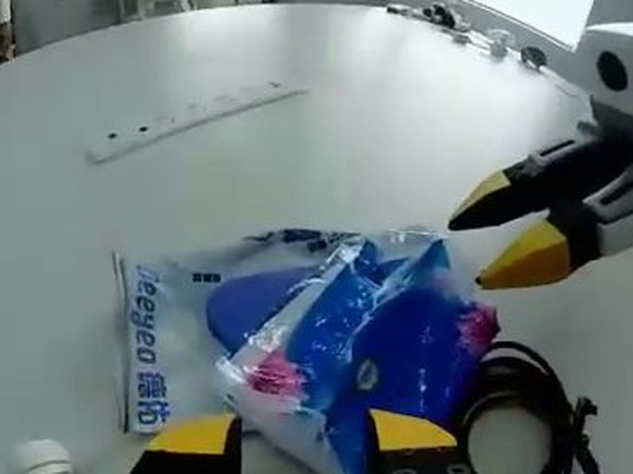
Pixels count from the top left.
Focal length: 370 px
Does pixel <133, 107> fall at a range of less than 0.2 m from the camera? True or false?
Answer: False
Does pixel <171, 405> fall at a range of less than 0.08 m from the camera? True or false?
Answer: False
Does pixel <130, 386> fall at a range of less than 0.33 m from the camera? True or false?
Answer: True
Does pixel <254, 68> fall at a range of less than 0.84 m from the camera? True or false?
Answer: True
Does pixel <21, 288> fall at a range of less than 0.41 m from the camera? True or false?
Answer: True
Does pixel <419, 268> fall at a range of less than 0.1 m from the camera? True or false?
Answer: False
